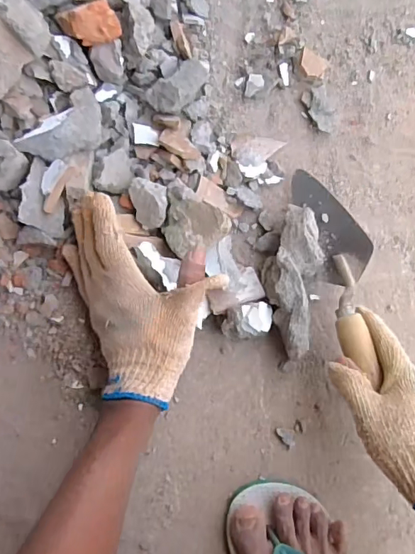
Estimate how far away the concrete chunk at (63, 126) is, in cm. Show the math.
Edge pixels: (19, 151), (91, 91)
True span ≈ 9.0 cm
Span in pixels = √((91 − 19)² + (151 − 91)²) = 94 px
Focal length ≈ 470 px
Depth = focal length × true span ÷ span in pixels = 470 × 9.0 ÷ 94 = 45.0 cm
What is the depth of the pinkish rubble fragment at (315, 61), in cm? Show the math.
Edge pixels: (308, 48), (308, 78)
True span ≈ 3.5 cm
Span in pixels = 78 − 48 = 30 px
Depth = focal length × true span ÷ span in pixels = 470 × 3.5 ÷ 30 = 54.8 cm
